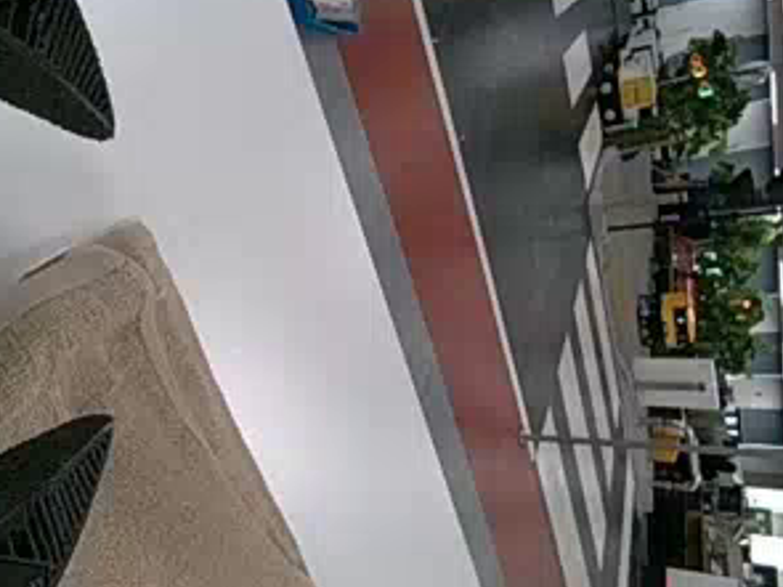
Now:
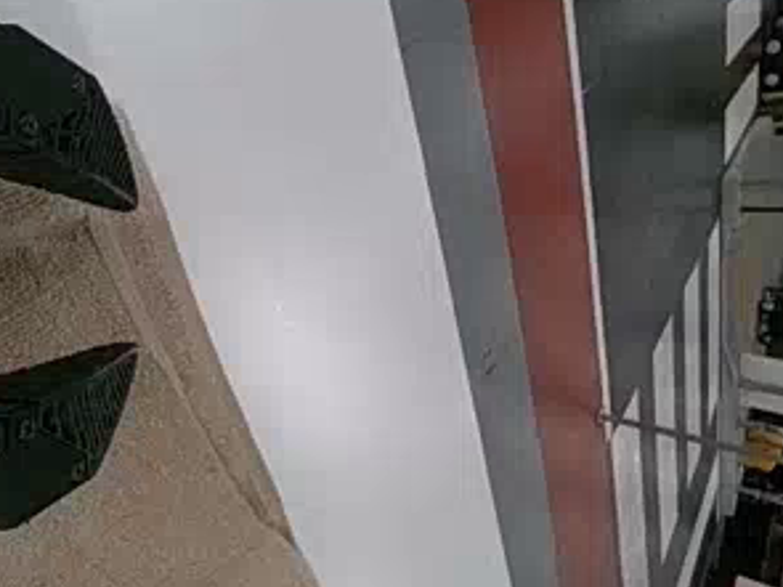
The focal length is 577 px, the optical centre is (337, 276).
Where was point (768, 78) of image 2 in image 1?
[607, 114]
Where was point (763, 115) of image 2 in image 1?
[608, 145]
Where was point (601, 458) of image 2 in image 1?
[529, 478]
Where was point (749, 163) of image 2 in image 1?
[606, 188]
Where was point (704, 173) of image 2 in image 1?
[572, 201]
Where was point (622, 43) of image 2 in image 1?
[484, 96]
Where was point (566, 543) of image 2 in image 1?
[513, 567]
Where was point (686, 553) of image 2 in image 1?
[619, 555]
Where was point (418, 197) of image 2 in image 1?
[365, 260]
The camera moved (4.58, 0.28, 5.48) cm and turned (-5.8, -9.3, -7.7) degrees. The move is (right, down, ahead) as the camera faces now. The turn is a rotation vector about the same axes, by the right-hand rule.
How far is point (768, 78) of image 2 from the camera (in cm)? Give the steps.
Match in image 1: (607, 114)
Lens distortion: small
With the camera's turn undone = (607, 114) rotated by (5.8, 9.3, 7.7) degrees = (771, 79)
Parallax in x = 771 - 768 = 3 px, too small to triangulate
Estimated depth ≈ 694.4 cm
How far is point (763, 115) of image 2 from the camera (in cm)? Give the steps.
Match in image 1: (608, 145)
Lens distortion: small
With the camera's turn undone = (608, 145) rotated by (5.8, 9.3, 7.7) degrees = (765, 115)
Parallax in x = 765 - 763 = 2 px, too small to triangulate
Estimated depth ≈ 689.9 cm
